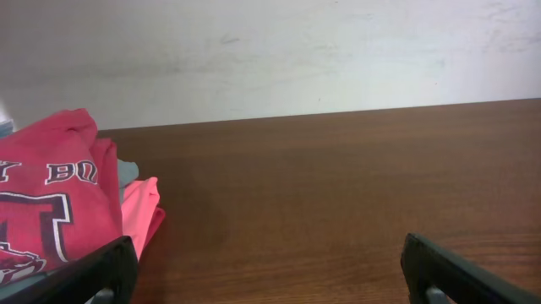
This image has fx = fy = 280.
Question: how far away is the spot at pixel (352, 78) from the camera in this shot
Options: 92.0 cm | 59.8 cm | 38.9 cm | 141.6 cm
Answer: 59.8 cm

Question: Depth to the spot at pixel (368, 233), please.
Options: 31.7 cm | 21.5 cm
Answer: 31.7 cm

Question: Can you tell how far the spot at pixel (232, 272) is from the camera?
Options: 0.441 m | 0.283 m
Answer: 0.283 m

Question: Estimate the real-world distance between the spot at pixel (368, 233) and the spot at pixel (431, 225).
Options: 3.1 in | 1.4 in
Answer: 3.1 in

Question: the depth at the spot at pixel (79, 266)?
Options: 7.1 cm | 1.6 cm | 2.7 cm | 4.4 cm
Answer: 7.1 cm

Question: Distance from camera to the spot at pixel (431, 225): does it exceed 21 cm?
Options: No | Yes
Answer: Yes

